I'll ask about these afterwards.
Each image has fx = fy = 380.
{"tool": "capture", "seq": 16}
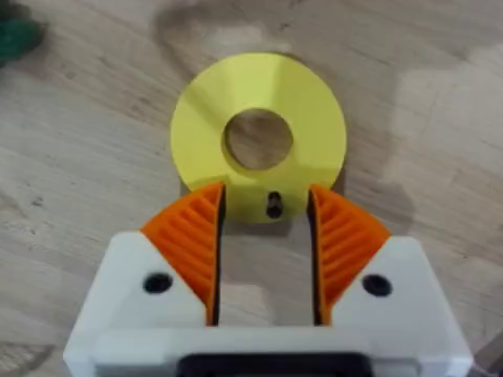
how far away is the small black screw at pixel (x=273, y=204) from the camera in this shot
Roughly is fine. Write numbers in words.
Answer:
twenty-one centimetres
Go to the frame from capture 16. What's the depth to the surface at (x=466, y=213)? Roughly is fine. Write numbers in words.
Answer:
twenty-two centimetres
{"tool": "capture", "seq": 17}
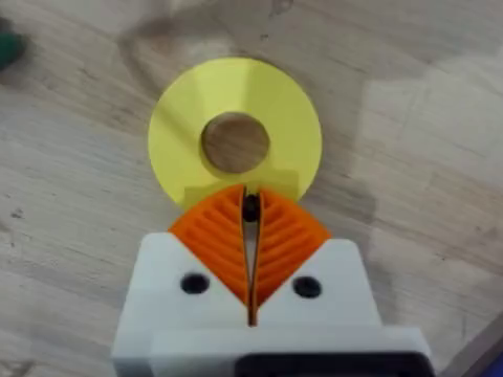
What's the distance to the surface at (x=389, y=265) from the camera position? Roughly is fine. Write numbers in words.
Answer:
twenty-four centimetres
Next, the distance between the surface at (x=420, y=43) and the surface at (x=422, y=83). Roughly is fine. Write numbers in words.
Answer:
two centimetres
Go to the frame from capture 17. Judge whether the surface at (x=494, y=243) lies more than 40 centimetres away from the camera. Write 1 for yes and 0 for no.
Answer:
0
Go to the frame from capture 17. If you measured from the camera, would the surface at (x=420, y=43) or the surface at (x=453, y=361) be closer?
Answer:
the surface at (x=420, y=43)
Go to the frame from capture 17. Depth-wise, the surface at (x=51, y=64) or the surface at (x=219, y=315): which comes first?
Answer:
the surface at (x=219, y=315)
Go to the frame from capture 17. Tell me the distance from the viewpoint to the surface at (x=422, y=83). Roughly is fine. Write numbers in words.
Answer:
twenty-one centimetres
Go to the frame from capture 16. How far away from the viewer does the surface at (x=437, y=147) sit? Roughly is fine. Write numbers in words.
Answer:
twenty-one centimetres
